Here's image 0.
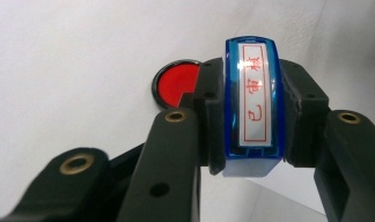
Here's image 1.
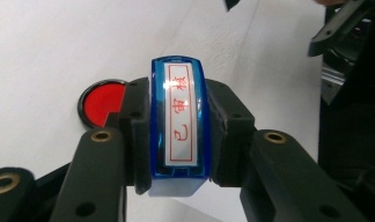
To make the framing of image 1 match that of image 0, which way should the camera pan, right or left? Left
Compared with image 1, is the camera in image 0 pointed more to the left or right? Left
